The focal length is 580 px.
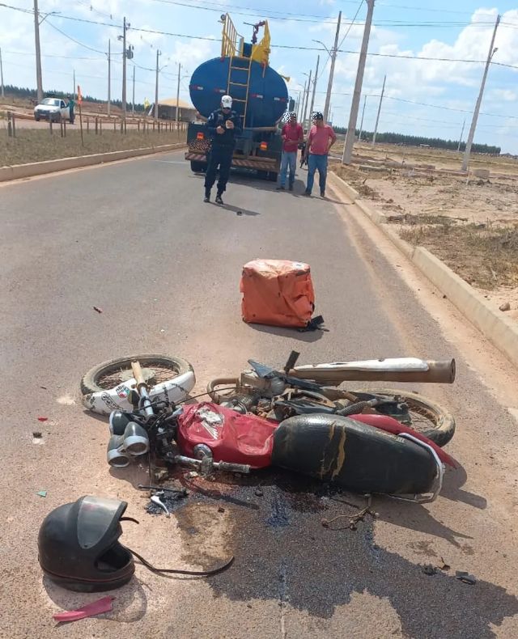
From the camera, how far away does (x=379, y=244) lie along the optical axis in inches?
428

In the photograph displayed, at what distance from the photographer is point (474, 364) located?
5.33 m

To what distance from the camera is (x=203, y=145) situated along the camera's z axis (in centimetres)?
1764

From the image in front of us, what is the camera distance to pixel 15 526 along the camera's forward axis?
264 cm

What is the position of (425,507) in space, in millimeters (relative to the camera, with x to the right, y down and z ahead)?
(902, 1021, 3123)

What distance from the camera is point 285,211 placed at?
13.3 meters

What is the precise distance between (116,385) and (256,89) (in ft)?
51.9

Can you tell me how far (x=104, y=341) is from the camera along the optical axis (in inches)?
191

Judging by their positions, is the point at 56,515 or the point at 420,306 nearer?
the point at 56,515

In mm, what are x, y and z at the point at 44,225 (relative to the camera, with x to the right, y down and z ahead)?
(-3371, -1479, 9031)

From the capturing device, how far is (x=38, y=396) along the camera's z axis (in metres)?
3.84

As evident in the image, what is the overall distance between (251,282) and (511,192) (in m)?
23.9

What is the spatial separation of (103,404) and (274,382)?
1.11 m

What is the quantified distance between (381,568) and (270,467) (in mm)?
881

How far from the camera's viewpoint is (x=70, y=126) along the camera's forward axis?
1480 inches

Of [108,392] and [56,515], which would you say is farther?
[108,392]

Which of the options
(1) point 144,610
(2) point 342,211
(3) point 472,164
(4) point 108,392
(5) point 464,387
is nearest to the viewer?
(1) point 144,610

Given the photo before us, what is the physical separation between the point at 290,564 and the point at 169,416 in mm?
1072

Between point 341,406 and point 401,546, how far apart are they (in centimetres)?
96

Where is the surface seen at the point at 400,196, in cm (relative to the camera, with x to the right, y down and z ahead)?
(480, -419, 1955)

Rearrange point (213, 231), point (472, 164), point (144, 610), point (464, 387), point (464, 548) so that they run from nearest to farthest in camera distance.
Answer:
1. point (144, 610)
2. point (464, 548)
3. point (464, 387)
4. point (213, 231)
5. point (472, 164)

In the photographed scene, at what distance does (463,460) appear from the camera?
3.62 m

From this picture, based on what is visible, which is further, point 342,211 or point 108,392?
point 342,211
